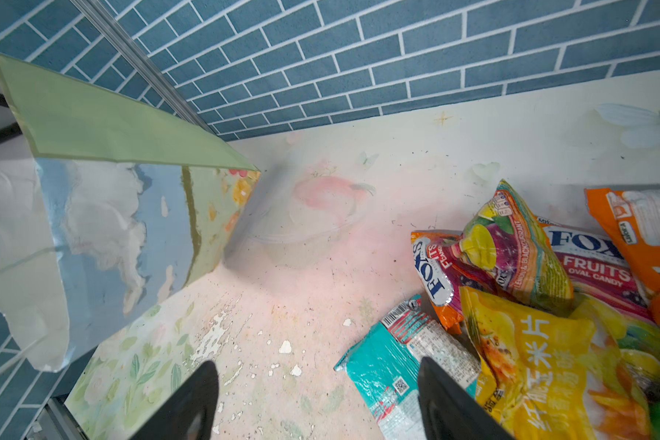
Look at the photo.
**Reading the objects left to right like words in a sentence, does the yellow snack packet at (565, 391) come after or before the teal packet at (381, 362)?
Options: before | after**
after

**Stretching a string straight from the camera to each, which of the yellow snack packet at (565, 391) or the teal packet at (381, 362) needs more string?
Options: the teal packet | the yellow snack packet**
the teal packet

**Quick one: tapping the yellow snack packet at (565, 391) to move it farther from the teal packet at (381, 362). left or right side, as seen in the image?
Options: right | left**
left

